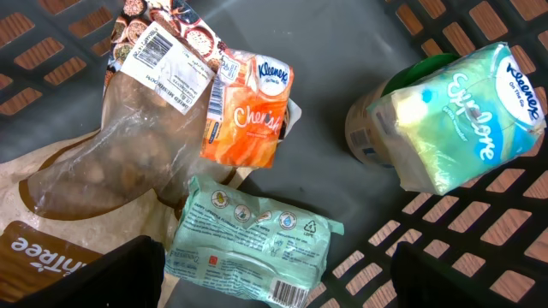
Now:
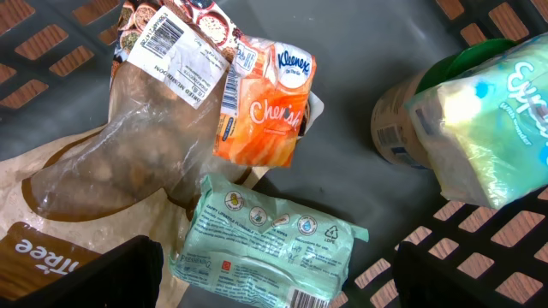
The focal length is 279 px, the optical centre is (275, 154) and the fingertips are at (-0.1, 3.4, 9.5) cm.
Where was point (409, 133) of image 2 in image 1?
[375, 134]
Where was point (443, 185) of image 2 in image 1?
[401, 178]
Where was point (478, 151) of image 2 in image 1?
[425, 146]
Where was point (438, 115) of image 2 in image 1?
[393, 117]
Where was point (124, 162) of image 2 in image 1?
[116, 164]
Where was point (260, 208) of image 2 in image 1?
[244, 206]
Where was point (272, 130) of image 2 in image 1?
[254, 133]
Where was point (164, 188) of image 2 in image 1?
[154, 189]
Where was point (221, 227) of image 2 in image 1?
[208, 224]
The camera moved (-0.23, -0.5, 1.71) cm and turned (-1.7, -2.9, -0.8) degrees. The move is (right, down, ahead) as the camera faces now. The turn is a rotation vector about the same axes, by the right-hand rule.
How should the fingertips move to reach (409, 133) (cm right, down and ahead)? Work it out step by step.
Same point in image 1: (375, 134)
Lens distortion: small
Corrected for the turn = (375, 134) rotated by (1.7, 2.9, 0.8) degrees = (392, 127)
Parallax in x = 392 - 409 = -17 px
Pixels from centre = 392 - 275 = 117 px
Depth = (focal length * move right - pixels from centre * move ahead) / parallax = (279 * (-0.23) - 117 * 1.71) / (-17) = (-64.17 - 200.07) / (-17) = -264.24 / (-17) = 15.5 cm
Right of the camera = (x - centre x) * depth / focal length = (409 - 275) * 15.5 / 279 = 7.4 cm
Down from the camera = (y - centre y) * depth / focal length = (133 - 154) * 15.5 / 279 = -1.2 cm
Offset = (right, down, depth) - fingertips = (7.4, -1.2, 15.5) - (-0.1, 3.4, 9.5) = (7.5, -4.6, 6.0) cm
If I closed now, would that point be between the fingertips? no
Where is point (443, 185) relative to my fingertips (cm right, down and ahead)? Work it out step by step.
Same point in image 1: (401, 178)
Lens distortion: small
Corrected for the turn = (401, 178) rotated by (1.7, 2.9, 0.8) degrees = (418, 172)
Parallax in x = 418 - 443 = -25 px
Pixels from centre = 418 - 275 = 143 px
Depth = (focal length * move right - pixels from centre * move ahead) / parallax = (279 * (-0.23) - 143 * 1.71) / (-25) = (-64.17 - 244.53) / (-25) = -308.7 / (-25) = 12.3 cm
Right of the camera = (x - centre x) * depth / focal length = (443 - 275) * 12.3 / 279 = 7.4 cm
Down from the camera = (y - centre y) * depth / focal length = (185 - 154) * 12.3 / 279 = 1.4 cm
Offset = (right, down, depth) - fingertips = (7.4, 1.4, 12.3) - (-0.1, 3.4, 9.5) = (7.5, -2.0, 2.8) cm
If I closed now, would that point be between the fingertips? no
